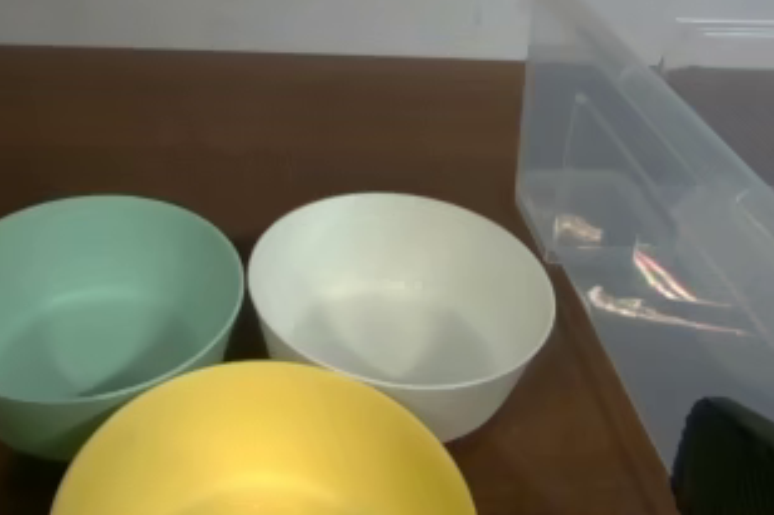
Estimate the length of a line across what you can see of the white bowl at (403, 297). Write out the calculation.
True size ≈ 11.9 cm
Edge pixels: (268, 234), (528, 360)
Apparent size = sqrt((528 - 268)^2 + (360 - 234)^2) = 289 px
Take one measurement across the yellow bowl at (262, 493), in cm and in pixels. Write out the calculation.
True size ≈ 11.7 cm
Edge pixels: (64, 484), (463, 484)
Apparent size = 463 - 64 = 399 px
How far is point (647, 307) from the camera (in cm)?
31.0
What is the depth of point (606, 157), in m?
0.33
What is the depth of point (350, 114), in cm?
54.9
